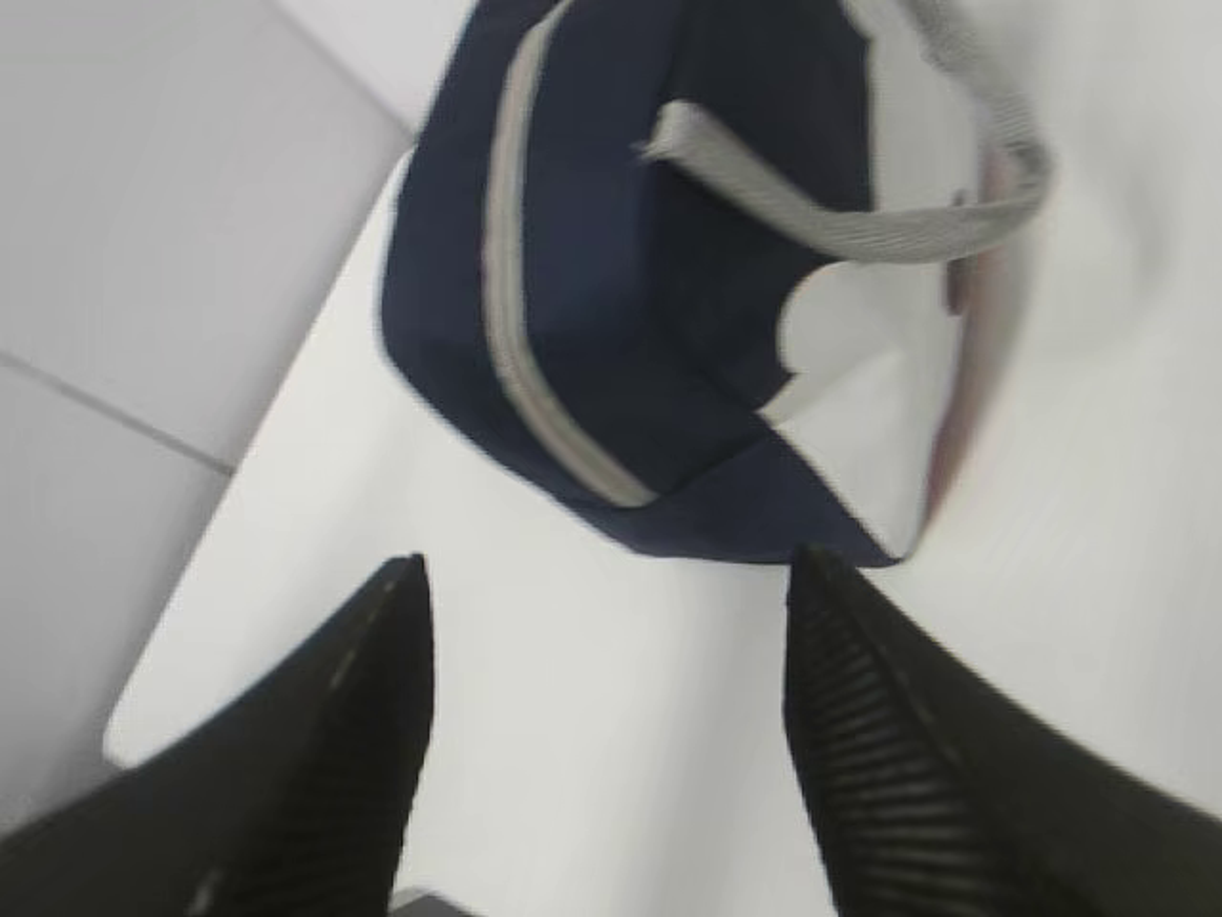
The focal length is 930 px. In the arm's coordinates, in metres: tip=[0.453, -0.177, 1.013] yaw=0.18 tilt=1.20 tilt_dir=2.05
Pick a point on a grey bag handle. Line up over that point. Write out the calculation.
Grey bag handle: at (694, 142)
Where the gripper would land: below the picture
Offset right in the picture ≈ -0.003 m
Offset up in the picture ≈ 0.161 m
Picture right, in the arm's axes = (cos(yaw), sin(yaw)) = (cos(0.18), sin(0.18)) = (0.984, 0.179)
Picture up, in the arm's axes = (-sin(yaw), cos(yaw)) = (-0.179, 0.984)
Move = offset right * picture right + offset up * picture up = -0.003 * (0.984, 0.179) + 0.161 * (-0.179, 0.984) = (-0.032, 0.158) m
New position = tip + move = (0.453, -0.177) + (-0.032, 0.158) = (0.421, -0.019) m
Length of the move = sqrt((-0.032)^2 + 0.158^2) = 0.161 m
Lined up before moving (within 0.02 m)? 0.161 >= 0.02, so no
